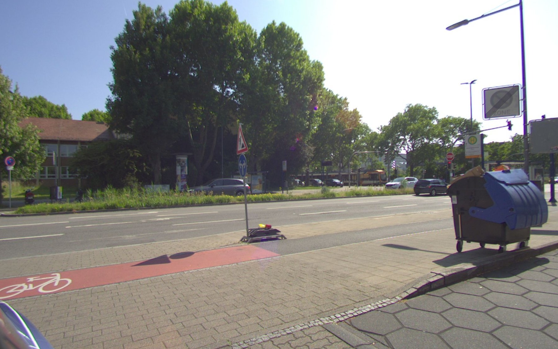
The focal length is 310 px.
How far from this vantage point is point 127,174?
34.6m

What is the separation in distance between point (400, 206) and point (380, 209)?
212cm

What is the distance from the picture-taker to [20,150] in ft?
66.2

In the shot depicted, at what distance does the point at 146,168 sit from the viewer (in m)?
37.1

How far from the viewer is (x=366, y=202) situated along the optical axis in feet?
66.2

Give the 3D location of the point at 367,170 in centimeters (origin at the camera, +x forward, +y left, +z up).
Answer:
(6670, -1878, 78)

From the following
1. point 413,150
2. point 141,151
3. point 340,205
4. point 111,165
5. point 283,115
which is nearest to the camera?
point 340,205

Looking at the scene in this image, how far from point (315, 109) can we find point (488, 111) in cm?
3041

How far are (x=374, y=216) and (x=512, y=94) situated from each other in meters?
6.12

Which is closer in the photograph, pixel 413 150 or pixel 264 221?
pixel 264 221

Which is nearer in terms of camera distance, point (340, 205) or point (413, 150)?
point (340, 205)

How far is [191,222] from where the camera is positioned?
477 inches

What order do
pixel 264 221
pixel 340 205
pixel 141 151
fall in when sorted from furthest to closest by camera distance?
pixel 141 151 > pixel 340 205 > pixel 264 221

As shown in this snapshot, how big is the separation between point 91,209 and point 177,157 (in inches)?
726

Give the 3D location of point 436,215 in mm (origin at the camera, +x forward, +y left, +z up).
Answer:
(12103, -6034, -1525)

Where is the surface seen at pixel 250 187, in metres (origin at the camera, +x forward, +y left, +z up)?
(23.38, 2.16, -0.94)

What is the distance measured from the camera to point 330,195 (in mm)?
24130

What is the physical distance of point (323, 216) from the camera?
1374 cm

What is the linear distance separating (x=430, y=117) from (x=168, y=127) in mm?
63857

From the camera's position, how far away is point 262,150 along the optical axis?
4078cm

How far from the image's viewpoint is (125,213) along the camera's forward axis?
14684 millimetres

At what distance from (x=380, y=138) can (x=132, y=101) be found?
197ft
